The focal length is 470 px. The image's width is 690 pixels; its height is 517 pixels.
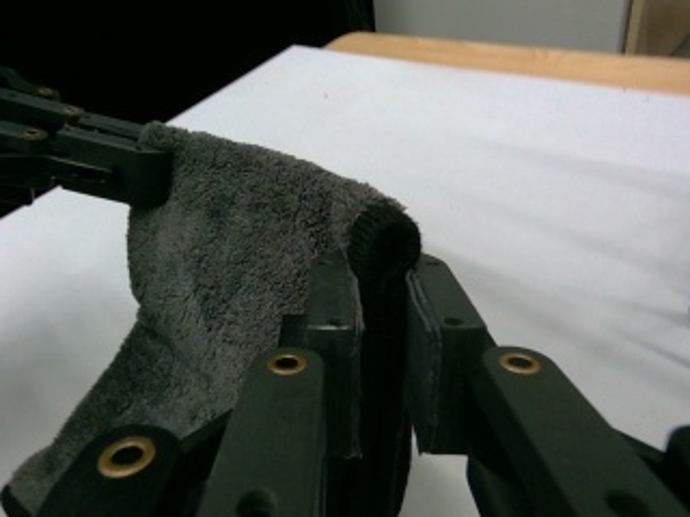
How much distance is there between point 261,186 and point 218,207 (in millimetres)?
21

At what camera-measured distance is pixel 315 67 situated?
1.816 feet

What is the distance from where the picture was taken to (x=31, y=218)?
0.452 m

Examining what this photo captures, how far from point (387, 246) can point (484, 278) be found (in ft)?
0.615

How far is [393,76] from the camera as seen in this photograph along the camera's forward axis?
1.582 ft

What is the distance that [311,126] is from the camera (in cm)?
44.6

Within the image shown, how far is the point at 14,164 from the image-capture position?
15.8cm

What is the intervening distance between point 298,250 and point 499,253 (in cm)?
16.6

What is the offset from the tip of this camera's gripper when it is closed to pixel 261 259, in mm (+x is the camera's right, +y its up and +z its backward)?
(-33, 6, -41)

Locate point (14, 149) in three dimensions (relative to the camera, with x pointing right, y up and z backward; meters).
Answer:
(-0.115, 0.038, -0.158)

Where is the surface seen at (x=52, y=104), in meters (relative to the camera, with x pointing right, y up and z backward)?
(-0.121, 0.064, -0.189)

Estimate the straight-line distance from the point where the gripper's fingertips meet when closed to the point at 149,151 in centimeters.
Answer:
10.7

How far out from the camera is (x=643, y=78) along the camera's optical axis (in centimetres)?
39.7

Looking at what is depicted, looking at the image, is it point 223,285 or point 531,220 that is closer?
point 223,285

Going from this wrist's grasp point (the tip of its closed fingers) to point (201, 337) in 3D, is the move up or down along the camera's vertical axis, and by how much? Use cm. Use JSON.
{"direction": "down", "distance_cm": 2.2}

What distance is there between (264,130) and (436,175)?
0.203m

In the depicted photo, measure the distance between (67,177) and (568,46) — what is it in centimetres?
157.8

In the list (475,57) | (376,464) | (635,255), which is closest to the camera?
(376,464)

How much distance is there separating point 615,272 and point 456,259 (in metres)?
0.082

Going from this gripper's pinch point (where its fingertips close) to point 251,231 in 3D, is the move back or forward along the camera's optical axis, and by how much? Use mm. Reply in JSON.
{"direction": "forward", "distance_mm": 44}

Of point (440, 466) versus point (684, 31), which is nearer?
point (440, 466)

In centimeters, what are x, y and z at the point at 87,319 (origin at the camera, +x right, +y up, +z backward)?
(-17.9, -4.3, -31.9)

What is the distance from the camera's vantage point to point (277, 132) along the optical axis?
0.454 m

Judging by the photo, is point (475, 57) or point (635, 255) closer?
point (635, 255)

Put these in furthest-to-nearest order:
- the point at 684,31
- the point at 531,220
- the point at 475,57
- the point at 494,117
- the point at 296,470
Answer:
1. the point at 684,31
2. the point at 475,57
3. the point at 494,117
4. the point at 531,220
5. the point at 296,470

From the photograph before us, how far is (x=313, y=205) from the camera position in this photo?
13.2 cm

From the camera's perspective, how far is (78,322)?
1.048 feet
